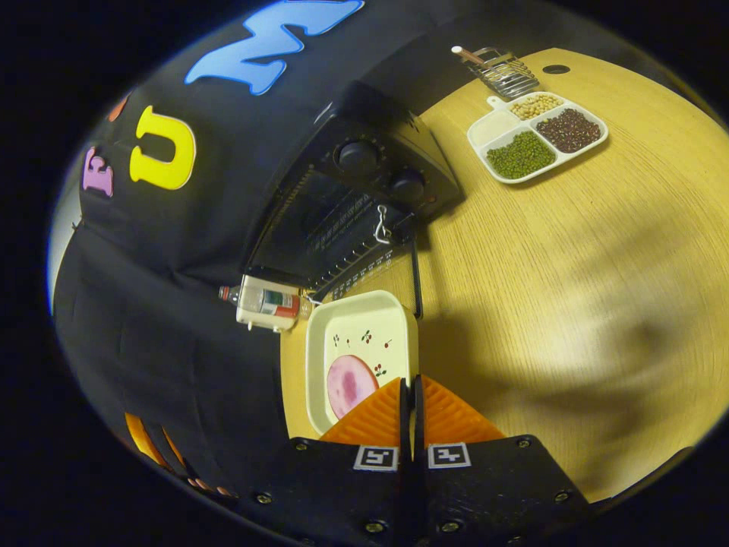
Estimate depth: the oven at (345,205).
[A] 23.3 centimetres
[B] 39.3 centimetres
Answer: [B]
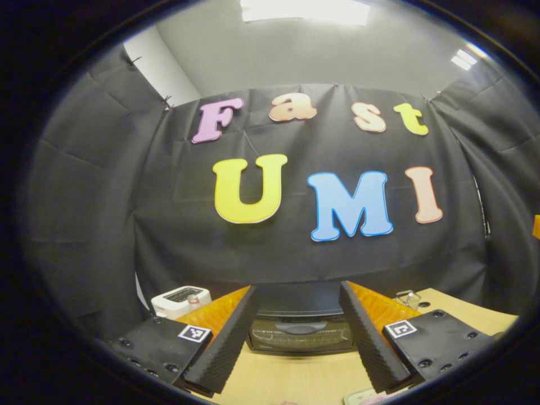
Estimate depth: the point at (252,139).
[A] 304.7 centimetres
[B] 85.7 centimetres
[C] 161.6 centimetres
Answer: [B]
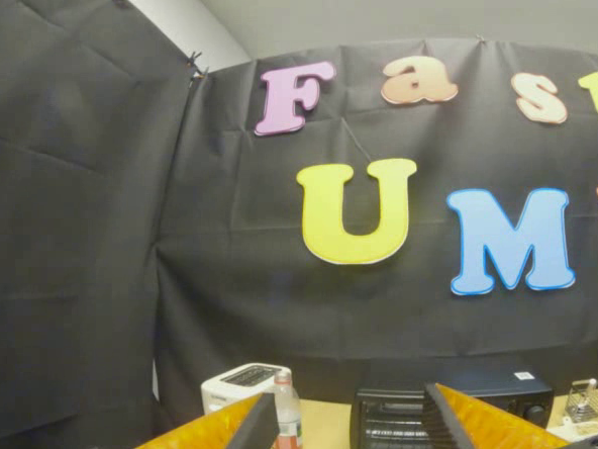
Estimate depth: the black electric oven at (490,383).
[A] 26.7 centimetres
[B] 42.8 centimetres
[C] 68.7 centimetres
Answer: [B]
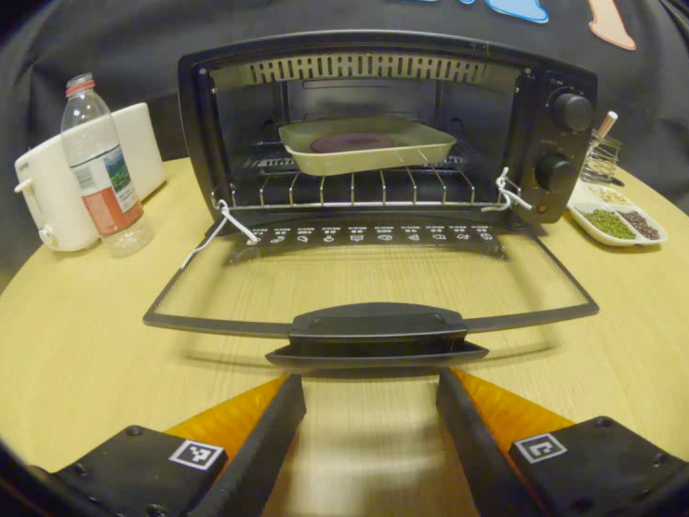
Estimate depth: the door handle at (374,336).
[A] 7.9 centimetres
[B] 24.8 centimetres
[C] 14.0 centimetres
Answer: [C]
